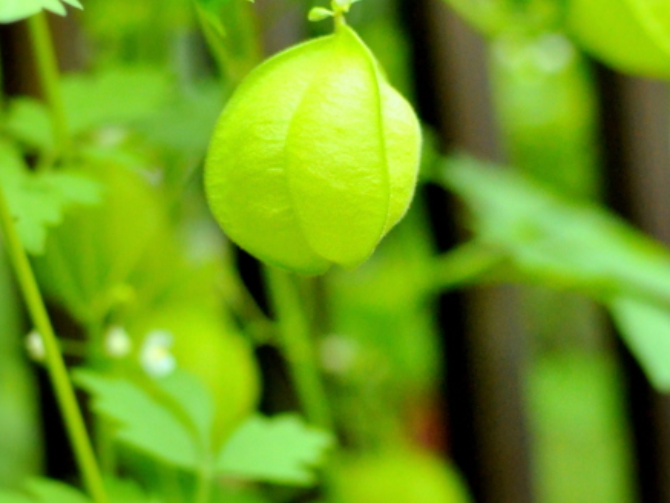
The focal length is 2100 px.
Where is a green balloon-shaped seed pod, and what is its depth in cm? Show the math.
Pixel: (315, 158)
Opposite edges: (276, 266), (356, 36)
Span in pixels = sqrt((356 - 276)^2 + (266 - 36)^2) = 244 px
True span ≈ 2.8 cm
Depth = focal length * true span / span in pixels = 2100 * 2.8 / 244 = 24.1 cm
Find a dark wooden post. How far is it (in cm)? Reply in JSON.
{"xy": [647, 410], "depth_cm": 45.0}
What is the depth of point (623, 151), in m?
0.45
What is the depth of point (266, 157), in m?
0.25
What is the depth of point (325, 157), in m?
0.24
